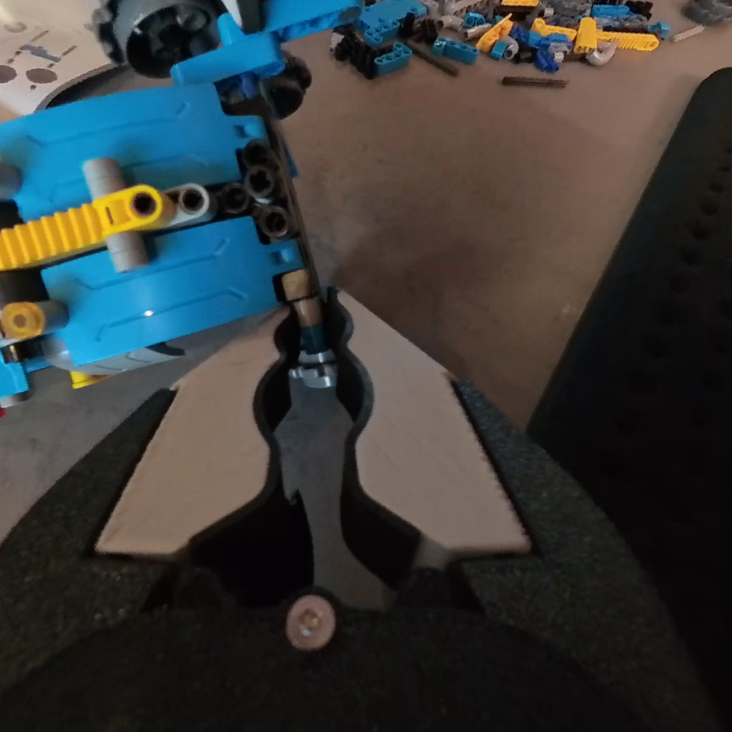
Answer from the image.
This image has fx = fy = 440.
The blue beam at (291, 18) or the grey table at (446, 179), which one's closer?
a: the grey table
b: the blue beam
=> b: the blue beam
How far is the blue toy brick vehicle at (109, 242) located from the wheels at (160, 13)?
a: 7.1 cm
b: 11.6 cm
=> a: 7.1 cm
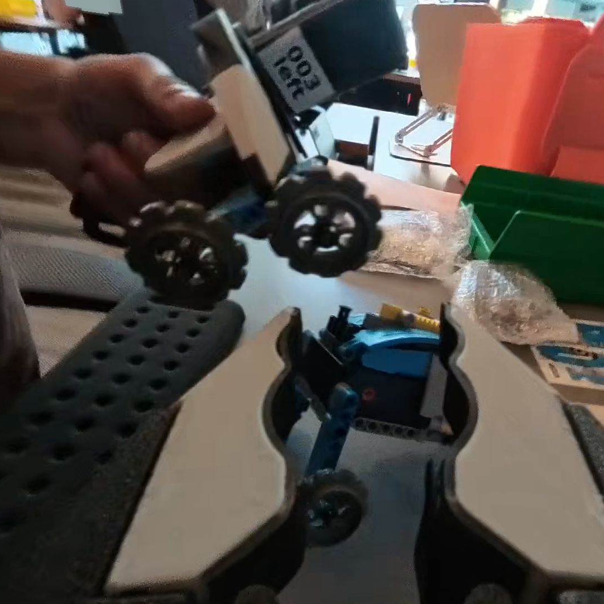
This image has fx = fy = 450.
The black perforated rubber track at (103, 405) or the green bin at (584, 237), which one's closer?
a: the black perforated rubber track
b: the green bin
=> a: the black perforated rubber track
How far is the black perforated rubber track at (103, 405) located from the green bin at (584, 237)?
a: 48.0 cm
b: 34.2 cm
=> a: 48.0 cm
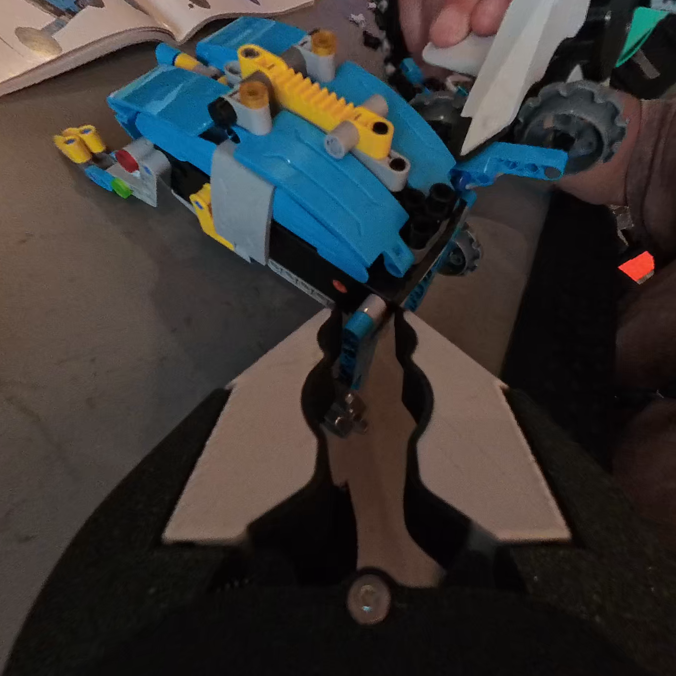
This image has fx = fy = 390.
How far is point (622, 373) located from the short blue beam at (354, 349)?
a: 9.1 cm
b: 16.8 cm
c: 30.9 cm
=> c: 30.9 cm
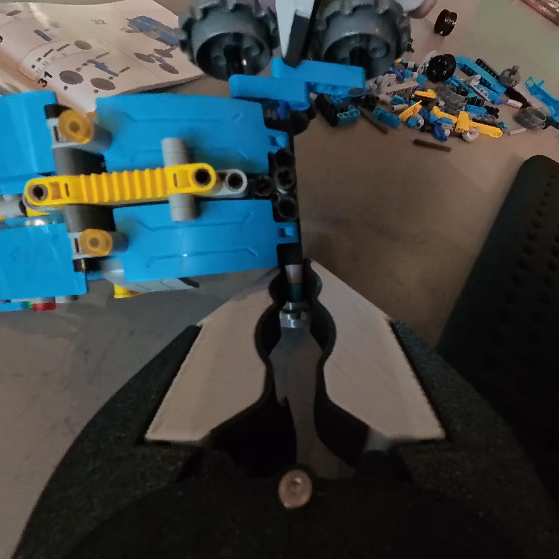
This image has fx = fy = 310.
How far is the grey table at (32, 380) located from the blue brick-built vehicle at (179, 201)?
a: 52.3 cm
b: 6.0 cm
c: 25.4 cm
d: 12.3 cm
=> d: 12.3 cm
